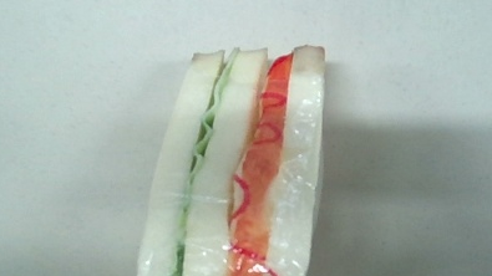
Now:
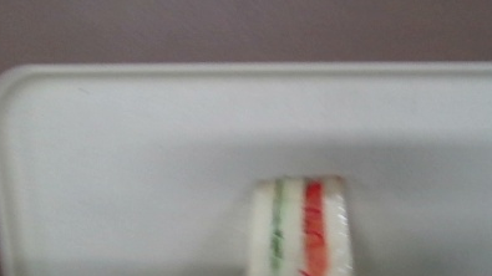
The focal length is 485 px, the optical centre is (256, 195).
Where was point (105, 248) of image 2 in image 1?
[4, 162]
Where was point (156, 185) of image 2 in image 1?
[66, 74]
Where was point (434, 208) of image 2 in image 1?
[444, 107]
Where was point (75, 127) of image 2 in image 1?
out of view
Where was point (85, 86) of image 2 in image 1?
out of view
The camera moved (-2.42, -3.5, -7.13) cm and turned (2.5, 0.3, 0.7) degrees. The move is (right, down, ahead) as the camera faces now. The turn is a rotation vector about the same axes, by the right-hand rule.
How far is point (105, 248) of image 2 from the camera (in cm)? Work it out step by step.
Same point in image 1: (4, 162)
Lens distortion: small
With the camera's turn undone = (4, 162) rotated by (-2.5, -0.3, -0.7) degrees = (1, 186)
Shift in x = 1 - 105 = -104 px
Pixels from centre = 1 - 256 = -255 px
Depth = (focal length * move right - pixels from centre * move ahead) / shift = (485 * (-2.42) - (-255) * (-7.13)) / (-104) = (-1173.7 - 1818.15) / (-104) = -2991.85 / (-104) = 28.8 cm
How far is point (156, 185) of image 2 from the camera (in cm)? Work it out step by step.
Same point in image 1: (66, 74)
Lens distortion: small
With the camera's turn undone = (66, 74) rotated by (-2.5, -0.3, -0.7) degrees = (64, 98)
Shift in x = 64 - 156 = -92 px
Pixels from centre = 64 - 256 = -192 px
Depth = (focal length * move right - pixels from centre * move ahead) / shift = (485 * (-2.42) - (-192) * (-7.13)) / (-92) = (-1173.7 - 1368.96) / (-92) = -2542.66 / (-92) = 27.6 cm
